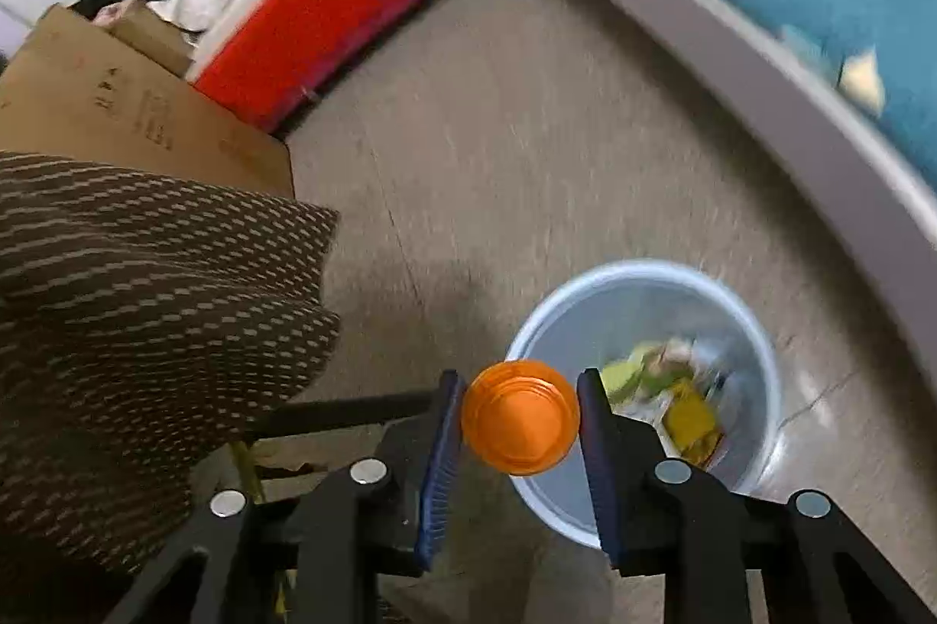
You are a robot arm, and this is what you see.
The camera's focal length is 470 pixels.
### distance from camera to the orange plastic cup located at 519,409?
About 11.1 centimetres

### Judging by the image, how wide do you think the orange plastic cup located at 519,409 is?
About 2.9 centimetres

